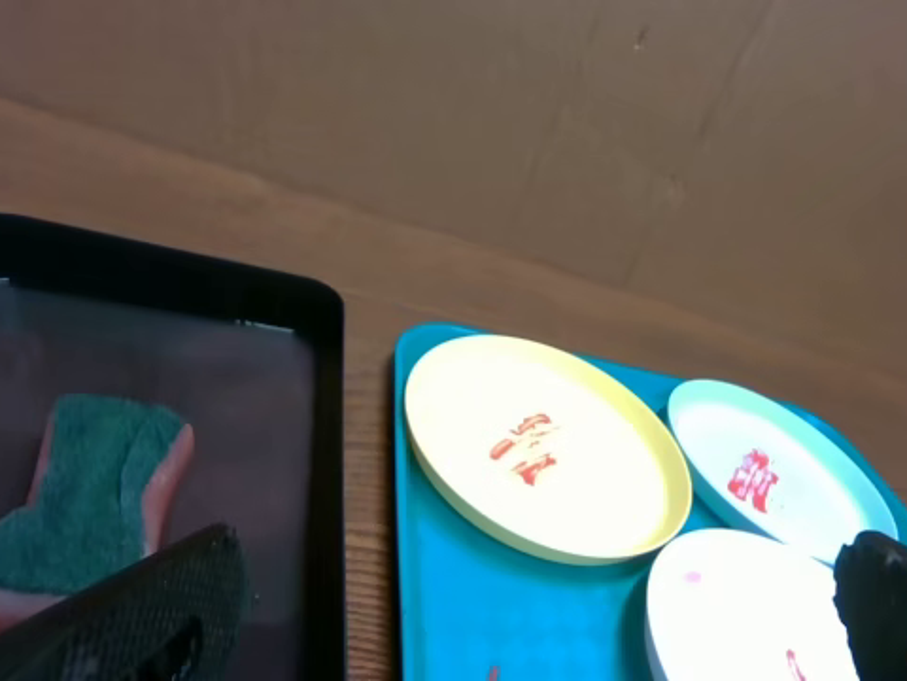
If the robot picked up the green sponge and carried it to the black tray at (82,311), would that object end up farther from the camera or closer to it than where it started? farther
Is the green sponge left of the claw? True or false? true
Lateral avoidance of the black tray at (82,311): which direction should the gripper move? right
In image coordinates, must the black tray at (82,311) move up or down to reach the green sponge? down
